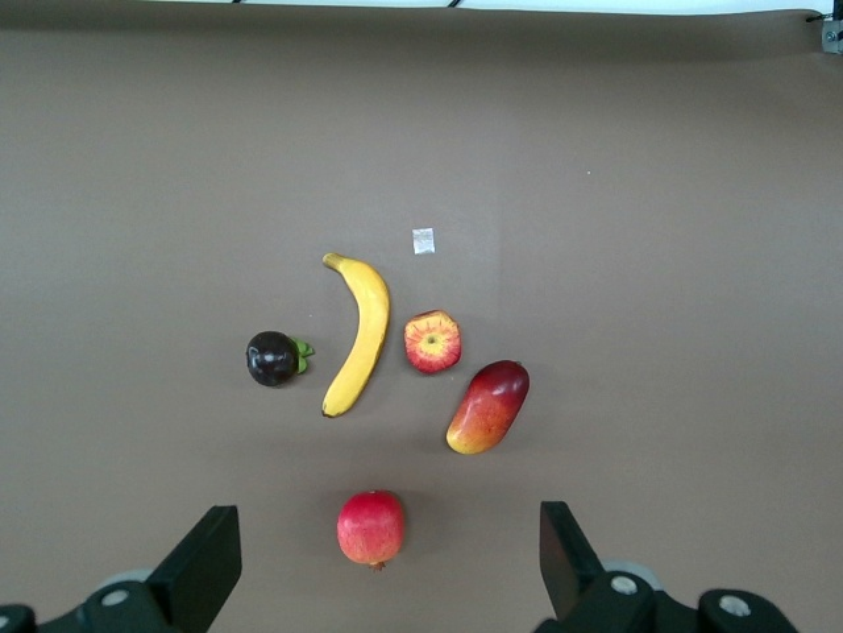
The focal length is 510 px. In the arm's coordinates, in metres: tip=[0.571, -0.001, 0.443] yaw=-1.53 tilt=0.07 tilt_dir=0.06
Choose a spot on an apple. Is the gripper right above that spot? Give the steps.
Apple: at (432, 343)
Going straight down, the gripper lands at: (417, 371)
Offset right in the image ≈ 0.017 m
Offset up in the image ≈ 0.031 m
Image right, in the arm's axes = (cos(yaw), sin(yaw)) = (cos(-1.53), sin(-1.53)) = (0.041, -0.999)
Image up, in the arm's axes = (-sin(yaw), cos(yaw)) = (0.999, 0.041)
Move = offset right × image right + offset up × image up = 0.017 × (0.041, -0.999) + 0.031 × (0.999, 0.041) = (0.032, -0.016) m
Goal = tip + move = (0.571, -0.001) + (0.032, -0.016) = (0.603, -0.017) m
Distance to move = √(0.032² + (-0.016)²) = 0.036 m
Lined up (within 0.02 m)? 0.036 ≥ 0.02, so no
